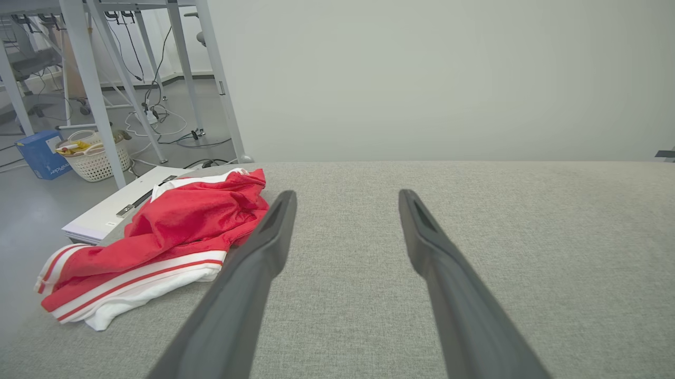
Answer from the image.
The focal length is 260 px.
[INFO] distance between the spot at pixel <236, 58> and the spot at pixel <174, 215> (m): 0.491
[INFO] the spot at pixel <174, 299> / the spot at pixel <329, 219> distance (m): 0.184
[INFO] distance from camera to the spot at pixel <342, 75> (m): 0.601
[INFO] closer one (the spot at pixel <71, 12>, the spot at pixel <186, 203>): spot at pixel <186, 203>
